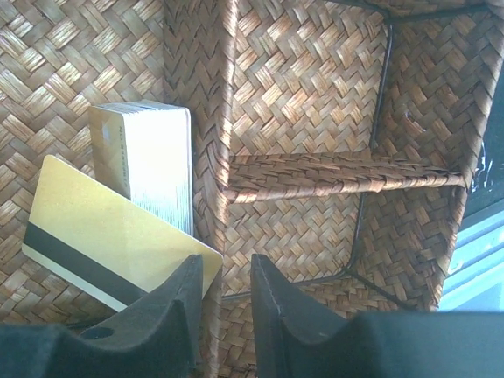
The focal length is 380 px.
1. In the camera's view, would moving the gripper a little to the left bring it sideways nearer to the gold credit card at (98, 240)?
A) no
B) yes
B
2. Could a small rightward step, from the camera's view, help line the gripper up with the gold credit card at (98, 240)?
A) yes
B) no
B
